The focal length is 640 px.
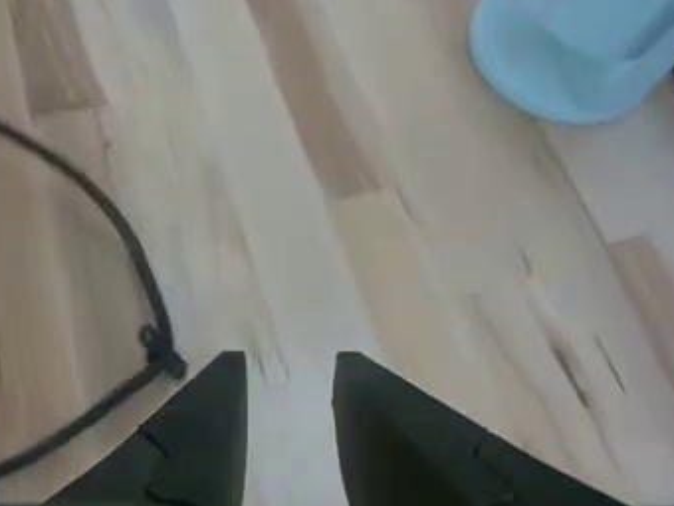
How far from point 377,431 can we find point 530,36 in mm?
347

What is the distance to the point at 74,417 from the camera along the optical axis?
256mm

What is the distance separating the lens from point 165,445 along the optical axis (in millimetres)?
69

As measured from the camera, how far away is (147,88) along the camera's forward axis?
33.5 cm

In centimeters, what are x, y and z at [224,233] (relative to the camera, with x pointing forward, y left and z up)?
(30.7, 5.4, 0.9)

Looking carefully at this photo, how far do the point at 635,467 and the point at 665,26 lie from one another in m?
0.194

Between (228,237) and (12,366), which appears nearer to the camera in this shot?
(12,366)

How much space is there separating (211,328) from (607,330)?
7.36 inches

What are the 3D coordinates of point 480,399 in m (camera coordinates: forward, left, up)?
(0.298, -0.062, -0.065)

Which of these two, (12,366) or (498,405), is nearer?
(12,366)

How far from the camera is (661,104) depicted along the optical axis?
0.398m

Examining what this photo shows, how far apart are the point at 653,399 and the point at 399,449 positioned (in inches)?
10.88

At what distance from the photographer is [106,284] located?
0.932 feet

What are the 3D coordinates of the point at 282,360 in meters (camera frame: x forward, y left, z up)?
(0.286, 0.025, -0.048)

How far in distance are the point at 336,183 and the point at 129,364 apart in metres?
0.137

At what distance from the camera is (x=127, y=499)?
0.057m

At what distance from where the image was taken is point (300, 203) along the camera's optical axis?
32.3cm

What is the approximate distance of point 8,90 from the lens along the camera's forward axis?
12.51 inches

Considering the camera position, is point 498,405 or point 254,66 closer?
point 498,405

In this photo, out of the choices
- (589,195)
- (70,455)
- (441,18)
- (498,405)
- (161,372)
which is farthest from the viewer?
(441,18)

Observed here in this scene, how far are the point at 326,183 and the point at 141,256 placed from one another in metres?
0.100

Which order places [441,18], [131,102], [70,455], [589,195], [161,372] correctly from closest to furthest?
[70,455] → [161,372] → [131,102] → [589,195] → [441,18]

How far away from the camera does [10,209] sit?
0.951 ft
